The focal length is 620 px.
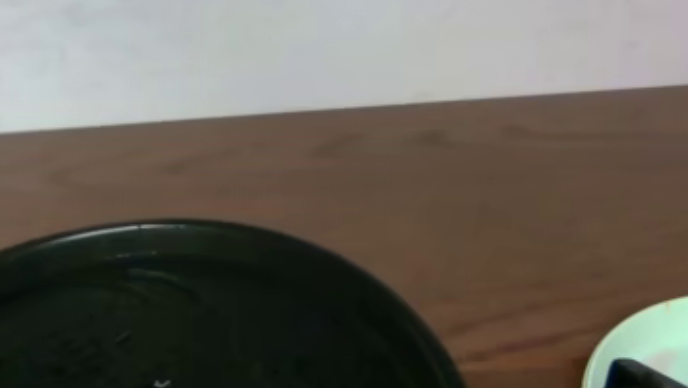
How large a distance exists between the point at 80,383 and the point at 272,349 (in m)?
0.103

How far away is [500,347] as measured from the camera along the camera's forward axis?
33.3cm

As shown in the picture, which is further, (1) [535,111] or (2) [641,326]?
(1) [535,111]

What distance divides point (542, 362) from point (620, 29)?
386 millimetres

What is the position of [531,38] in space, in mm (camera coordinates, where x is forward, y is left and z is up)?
(591, -171, 143)

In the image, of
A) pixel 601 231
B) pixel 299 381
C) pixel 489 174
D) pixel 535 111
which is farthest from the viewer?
pixel 535 111

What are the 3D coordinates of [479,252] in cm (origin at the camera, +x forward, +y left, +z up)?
(40.7, -8.6, -3.7)

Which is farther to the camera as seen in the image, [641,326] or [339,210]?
[339,210]

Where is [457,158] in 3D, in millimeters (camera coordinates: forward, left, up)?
(518, -91, 29)

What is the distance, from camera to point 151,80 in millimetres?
590

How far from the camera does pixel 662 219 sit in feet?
1.415

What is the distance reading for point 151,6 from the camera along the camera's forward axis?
552 millimetres

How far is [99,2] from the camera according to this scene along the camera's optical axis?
546mm

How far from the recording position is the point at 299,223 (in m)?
0.443

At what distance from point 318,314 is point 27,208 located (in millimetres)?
274

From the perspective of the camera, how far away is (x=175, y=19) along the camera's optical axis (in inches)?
22.02

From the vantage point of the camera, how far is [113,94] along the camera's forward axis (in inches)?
23.41

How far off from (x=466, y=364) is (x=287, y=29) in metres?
0.363

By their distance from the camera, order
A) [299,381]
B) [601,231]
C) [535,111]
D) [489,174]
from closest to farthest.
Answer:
[299,381] < [601,231] < [489,174] < [535,111]

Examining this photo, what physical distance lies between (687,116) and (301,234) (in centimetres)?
36.6

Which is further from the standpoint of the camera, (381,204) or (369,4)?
(369,4)

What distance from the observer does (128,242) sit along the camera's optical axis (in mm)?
407

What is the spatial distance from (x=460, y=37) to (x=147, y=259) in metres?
0.355
